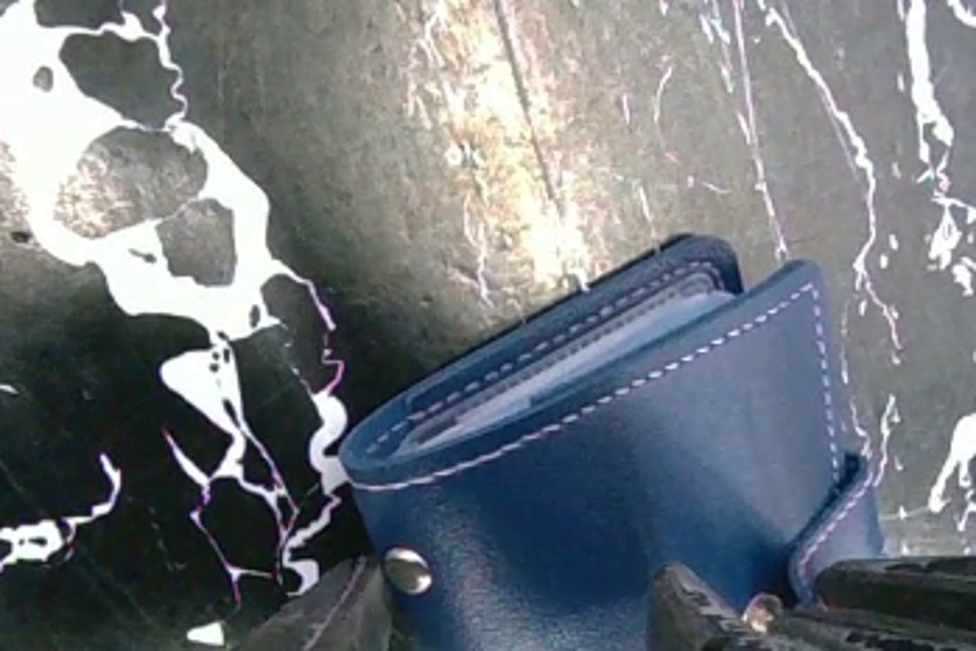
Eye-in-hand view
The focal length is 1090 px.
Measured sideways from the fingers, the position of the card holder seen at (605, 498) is 1.3 cm right.
